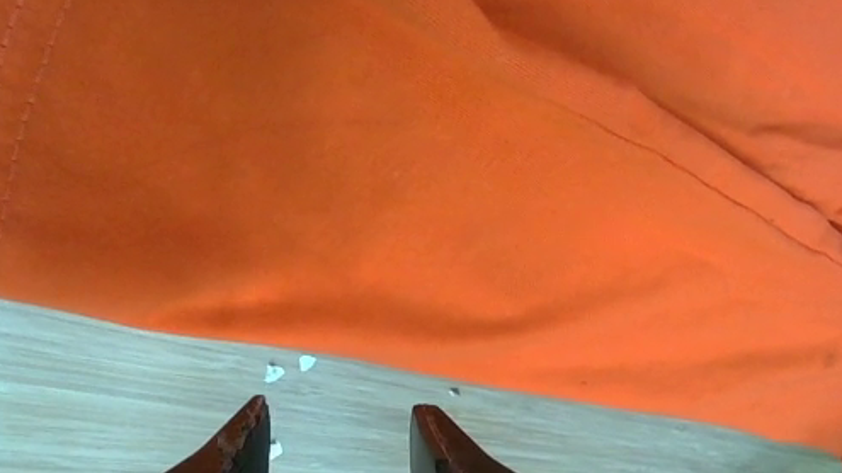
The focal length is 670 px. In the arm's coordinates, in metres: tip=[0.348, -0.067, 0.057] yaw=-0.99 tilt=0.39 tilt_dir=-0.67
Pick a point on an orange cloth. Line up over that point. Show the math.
Orange cloth: at (582, 160)
Where the gripper would land: (287, 297)
Error right in the picture ≈ 0.081 m
Error up in the picture ≈ 0.028 m
Picture right, in the arm's axes = (cos(yaw), sin(yaw)) = (cos(-0.99), sin(-0.99)) = (0.549, -0.836)
Picture up, in the arm's axes = (-sin(yaw), cos(yaw)) = (0.836, 0.549)
Move = error right × picture right + error up × picture up = 0.081 × (0.549, -0.836) + 0.028 × (0.836, 0.549) = (0.068, -0.052) m
New position = tip + move = (0.348, -0.067) + (0.068, -0.052) = (0.416, -0.119) m
Distance to move = √(0.068² + (-0.052)²) = 0.086 m
Already lined up (within 0.02 m)? 0.086 ≥ 0.02, so no
